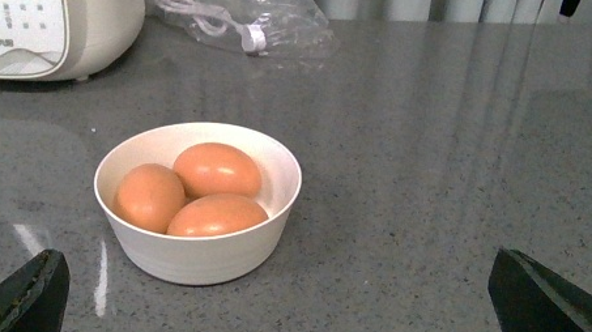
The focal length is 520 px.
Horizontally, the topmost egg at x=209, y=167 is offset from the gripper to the left.
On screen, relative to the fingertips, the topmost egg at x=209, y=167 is higher.
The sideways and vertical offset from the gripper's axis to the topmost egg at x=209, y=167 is 1.9cm to the left and 10.2cm down.
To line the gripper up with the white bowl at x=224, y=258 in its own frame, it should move 1.0cm to the left and 11.3cm down.
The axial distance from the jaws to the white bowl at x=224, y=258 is 12.8cm.
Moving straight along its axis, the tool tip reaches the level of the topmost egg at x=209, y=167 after 19.7cm.
